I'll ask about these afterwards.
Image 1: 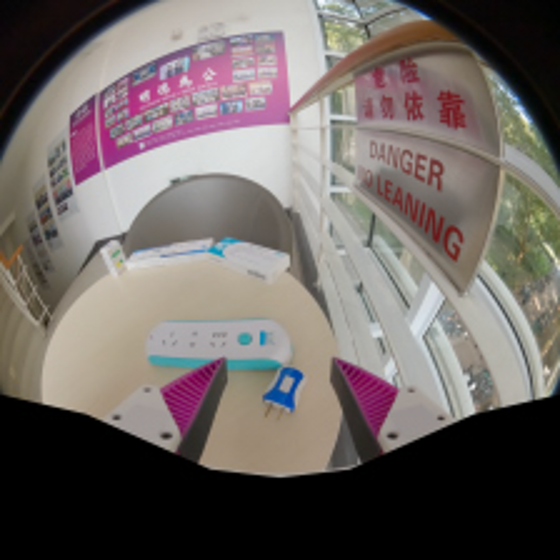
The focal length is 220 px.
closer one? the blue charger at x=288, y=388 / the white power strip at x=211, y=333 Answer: The blue charger
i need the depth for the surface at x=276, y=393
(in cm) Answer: Approx. 20.3 cm
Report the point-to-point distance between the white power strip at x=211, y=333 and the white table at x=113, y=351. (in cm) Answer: Approx. 18.9 cm
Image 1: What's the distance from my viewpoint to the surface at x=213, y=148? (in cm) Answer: Approx. 177.1 cm
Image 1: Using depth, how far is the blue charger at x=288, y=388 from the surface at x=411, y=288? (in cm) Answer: Approx. 224.0 cm
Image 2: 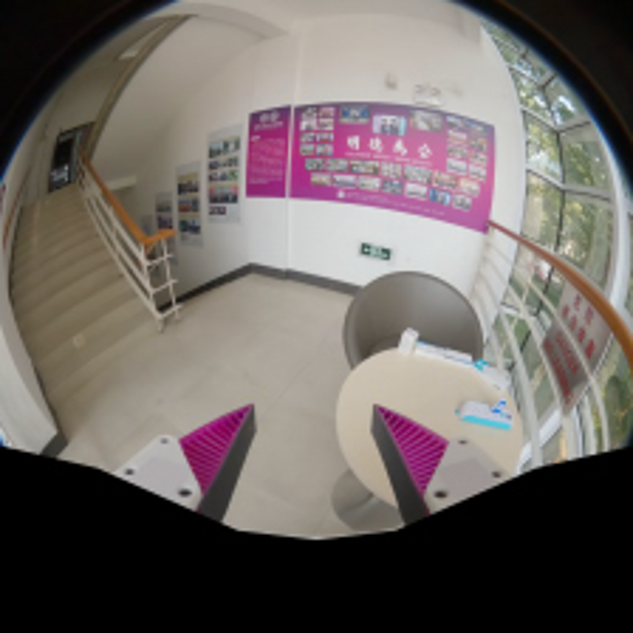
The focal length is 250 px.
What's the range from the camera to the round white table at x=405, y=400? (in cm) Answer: Approx. 62.9 cm
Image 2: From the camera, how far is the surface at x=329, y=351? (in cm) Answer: Approx. 202.3 cm
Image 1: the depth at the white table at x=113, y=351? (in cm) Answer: Approx. 25.9 cm
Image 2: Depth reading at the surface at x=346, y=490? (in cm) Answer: Approx. 104.2 cm
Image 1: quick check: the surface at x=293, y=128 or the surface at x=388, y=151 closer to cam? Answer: The surface at x=388, y=151
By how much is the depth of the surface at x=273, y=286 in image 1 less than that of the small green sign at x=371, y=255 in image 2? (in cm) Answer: 221.2 cm
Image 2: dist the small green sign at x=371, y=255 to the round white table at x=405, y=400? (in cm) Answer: Approx. 216.6 cm
